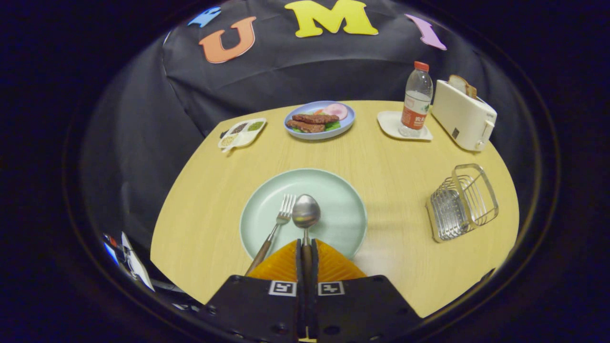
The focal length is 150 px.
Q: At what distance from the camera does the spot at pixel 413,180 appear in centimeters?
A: From where the picture was taken, the spot at pixel 413,180 is about 25.3 cm away.
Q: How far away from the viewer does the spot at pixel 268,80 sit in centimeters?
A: The distance between the camera and the spot at pixel 268,80 comes out to 54.8 cm.
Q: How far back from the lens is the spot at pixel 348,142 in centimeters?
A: The camera sees the spot at pixel 348,142 at a depth of 36.0 cm.
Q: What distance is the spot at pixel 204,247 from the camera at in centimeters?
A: Seen from the camera, the spot at pixel 204,247 lies at a depth of 24.0 cm.
